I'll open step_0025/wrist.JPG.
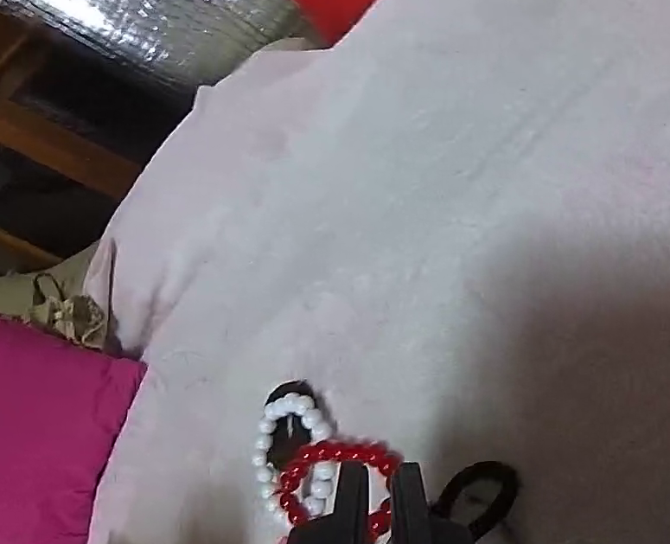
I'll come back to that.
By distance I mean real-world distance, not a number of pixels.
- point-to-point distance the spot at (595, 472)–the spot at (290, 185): 353 millimeters
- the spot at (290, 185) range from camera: 441 millimeters
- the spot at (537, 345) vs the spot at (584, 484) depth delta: 37 millimeters
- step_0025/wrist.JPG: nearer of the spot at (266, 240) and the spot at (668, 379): The spot at (668, 379)
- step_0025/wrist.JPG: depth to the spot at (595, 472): 131 millimeters
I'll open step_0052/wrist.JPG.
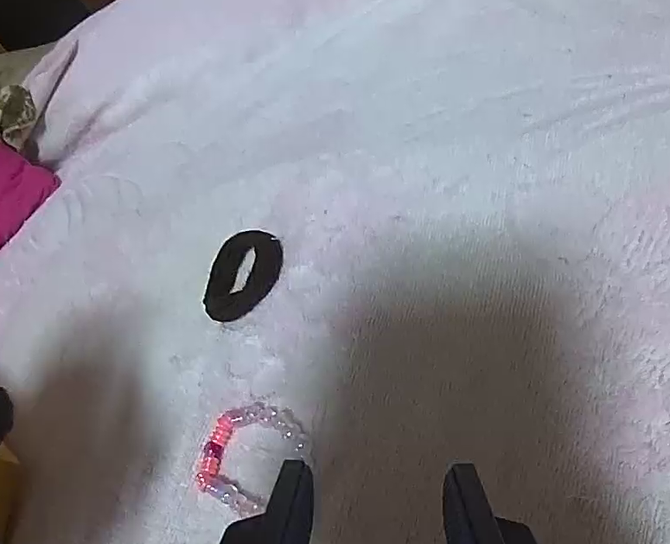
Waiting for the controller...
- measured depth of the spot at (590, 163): 199 millimeters
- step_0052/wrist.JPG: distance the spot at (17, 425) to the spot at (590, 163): 357 millimeters
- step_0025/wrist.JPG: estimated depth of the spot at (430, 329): 215 millimeters
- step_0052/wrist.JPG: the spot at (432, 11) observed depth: 348 millimeters
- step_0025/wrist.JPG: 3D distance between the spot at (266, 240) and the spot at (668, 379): 340 millimeters
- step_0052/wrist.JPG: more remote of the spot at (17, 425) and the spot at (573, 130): The spot at (17, 425)
